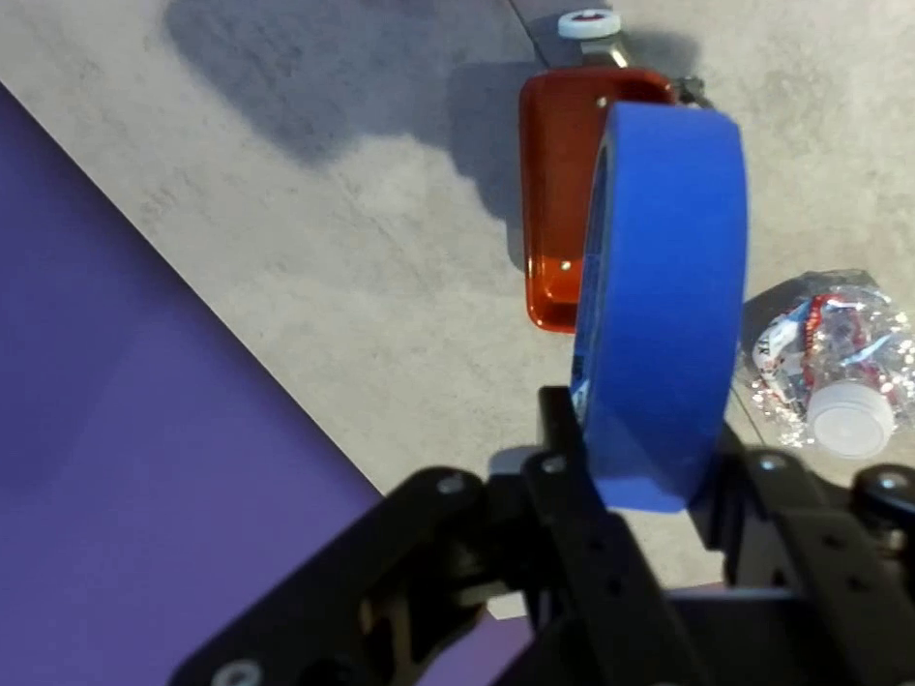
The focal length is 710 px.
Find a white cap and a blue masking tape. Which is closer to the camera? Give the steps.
White cap: pixel (848, 407), depth ≈ 25.6 cm
Blue masking tape: pixel (659, 313), depth ≈ 13.3 cm
Depths: 13.3 < 25.6
Answer: blue masking tape
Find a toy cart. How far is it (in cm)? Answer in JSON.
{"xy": [569, 95], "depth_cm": 22.8}
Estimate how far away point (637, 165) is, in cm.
13.8
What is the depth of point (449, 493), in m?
0.116
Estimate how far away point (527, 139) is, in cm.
23.7
